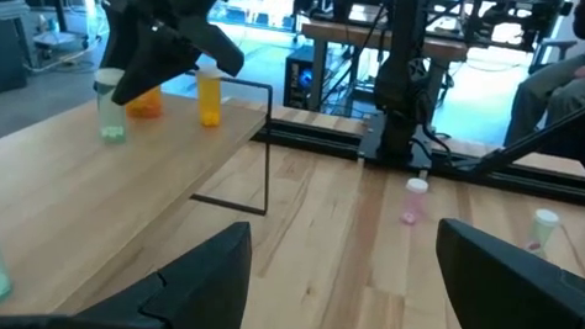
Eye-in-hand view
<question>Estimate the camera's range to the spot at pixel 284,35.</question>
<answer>168.2 in, roughly.</answer>
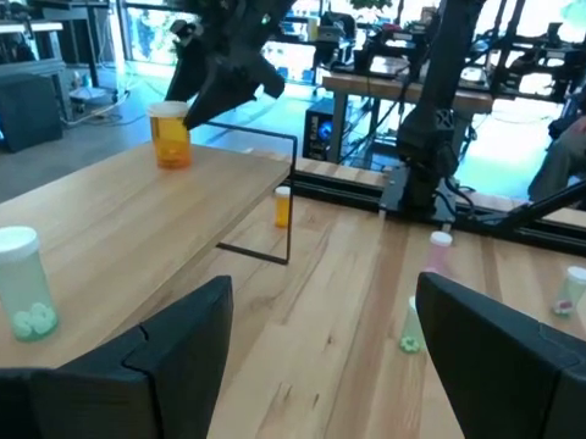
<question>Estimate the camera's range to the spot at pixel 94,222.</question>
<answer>13.3 in, roughly.</answer>
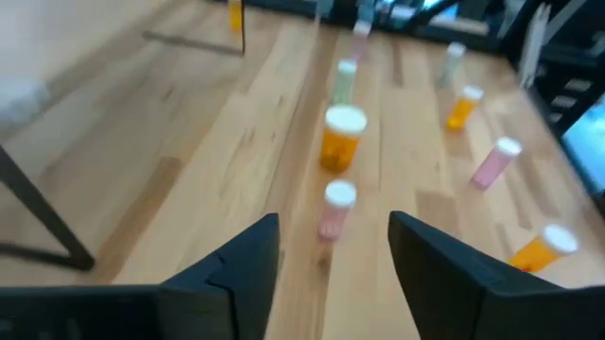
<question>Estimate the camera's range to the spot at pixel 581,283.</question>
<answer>11.9 in, roughly.</answer>
